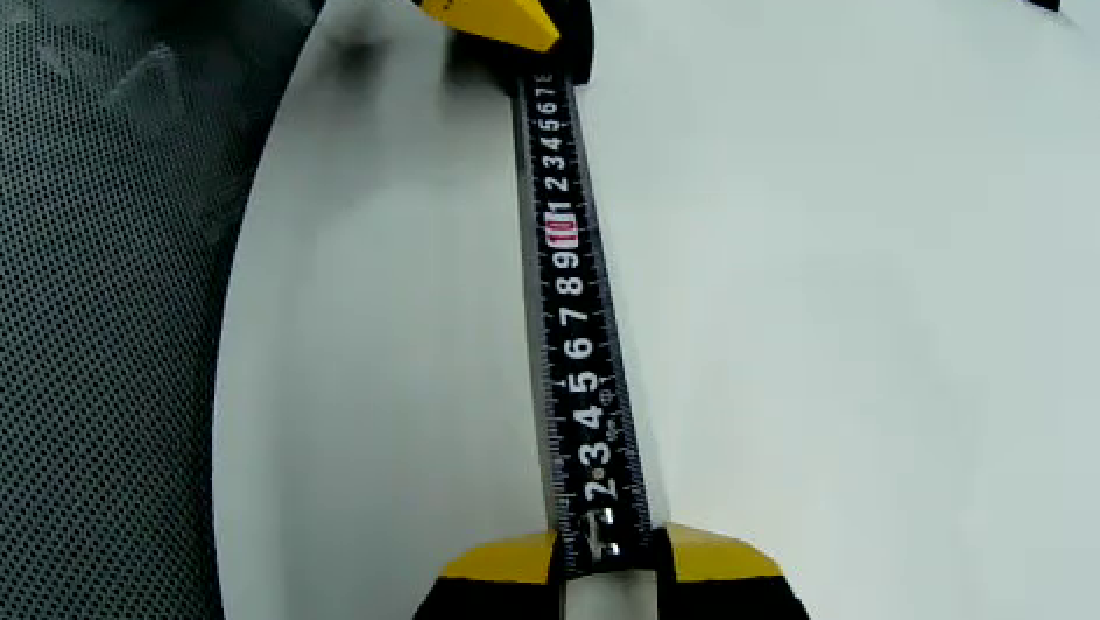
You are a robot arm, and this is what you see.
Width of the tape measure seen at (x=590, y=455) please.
I'd estimate 0.024 m.
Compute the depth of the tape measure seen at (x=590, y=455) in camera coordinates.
0.122 m.
